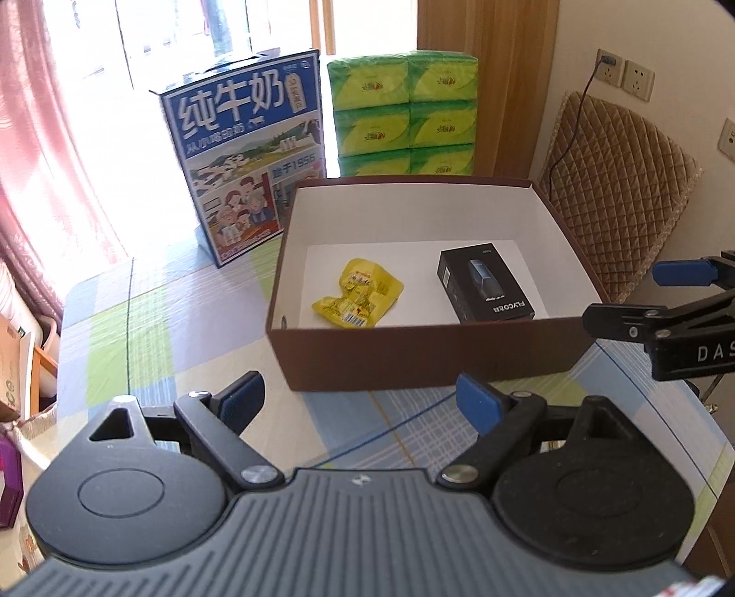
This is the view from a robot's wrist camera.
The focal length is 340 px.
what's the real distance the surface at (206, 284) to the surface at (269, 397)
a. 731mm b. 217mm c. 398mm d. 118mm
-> b.
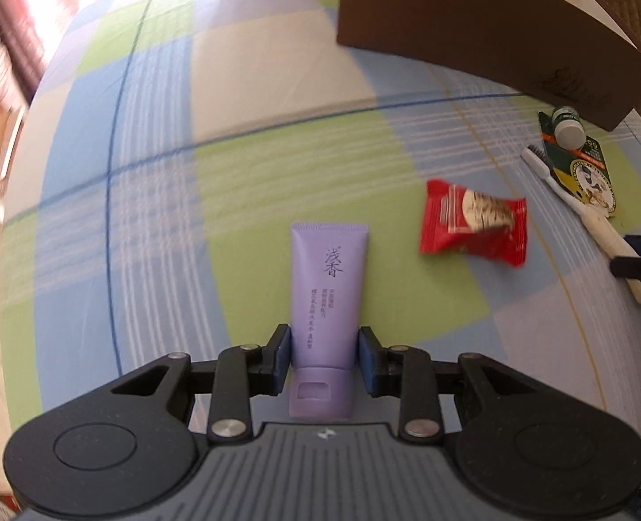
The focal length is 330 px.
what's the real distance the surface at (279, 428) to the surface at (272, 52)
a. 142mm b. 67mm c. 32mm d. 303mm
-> d.
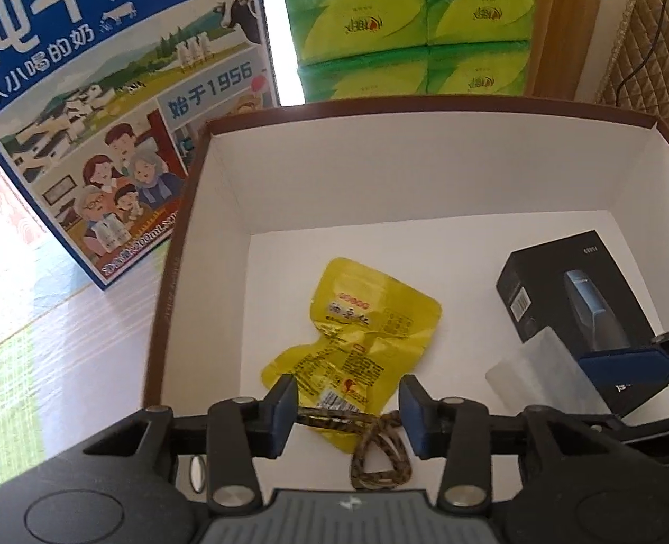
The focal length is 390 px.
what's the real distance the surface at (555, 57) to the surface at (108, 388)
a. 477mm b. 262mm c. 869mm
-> c.
